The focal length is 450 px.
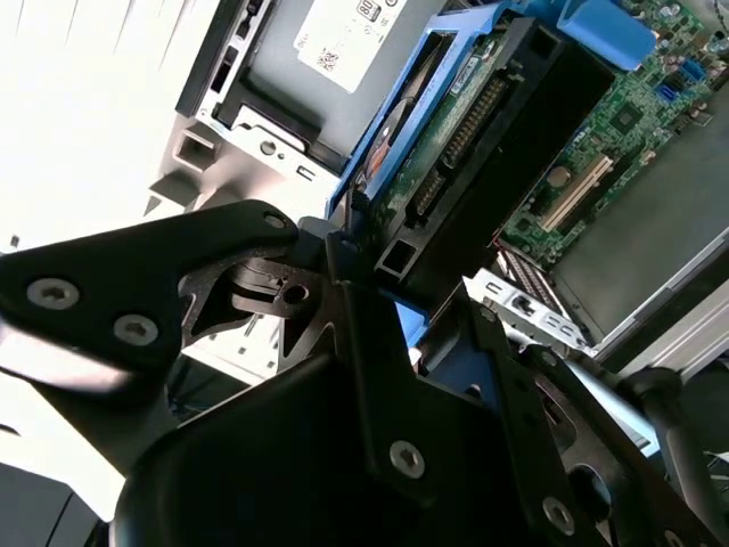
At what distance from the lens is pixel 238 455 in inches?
2.46

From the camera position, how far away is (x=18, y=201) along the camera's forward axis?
0.473 m

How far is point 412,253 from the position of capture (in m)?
0.114

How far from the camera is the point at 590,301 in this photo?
0.397m

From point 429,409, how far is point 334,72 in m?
0.230

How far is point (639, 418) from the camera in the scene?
54.8 centimetres

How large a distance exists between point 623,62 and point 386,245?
6.5 cm

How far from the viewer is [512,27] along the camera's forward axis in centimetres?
10.4

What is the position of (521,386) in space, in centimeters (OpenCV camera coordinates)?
(3.4, 2.5, 9.7)

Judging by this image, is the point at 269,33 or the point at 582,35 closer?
the point at 582,35

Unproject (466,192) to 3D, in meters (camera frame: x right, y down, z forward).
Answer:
(0.024, -0.019, 0.105)

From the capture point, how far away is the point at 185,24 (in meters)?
0.389

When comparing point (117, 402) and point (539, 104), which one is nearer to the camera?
point (117, 402)

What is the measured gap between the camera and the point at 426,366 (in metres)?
0.124

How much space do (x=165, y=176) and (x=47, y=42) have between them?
0.482 ft

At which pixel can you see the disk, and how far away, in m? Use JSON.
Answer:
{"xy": [457, 125], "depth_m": 0.106}

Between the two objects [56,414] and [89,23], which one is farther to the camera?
[89,23]

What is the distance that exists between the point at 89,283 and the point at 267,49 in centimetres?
22.4
